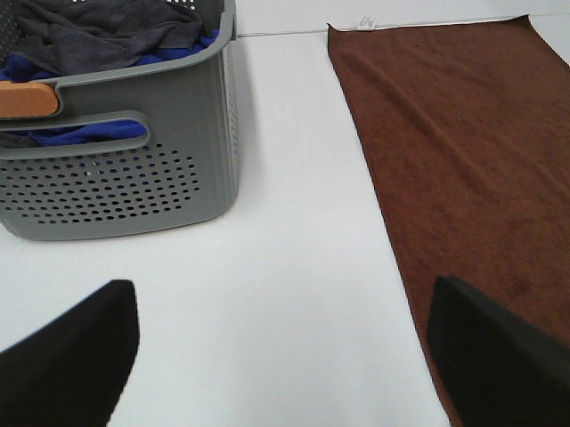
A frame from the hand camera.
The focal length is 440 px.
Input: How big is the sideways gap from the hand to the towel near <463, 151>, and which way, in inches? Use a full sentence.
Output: The horizontal offset in the image from the tool tip to the towel near <463, 151> is 8.4 inches to the right.
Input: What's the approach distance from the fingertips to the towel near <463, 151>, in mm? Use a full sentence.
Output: The fingertips would come level with the towel near <463, 151> after a forward move of 391 millimeters.
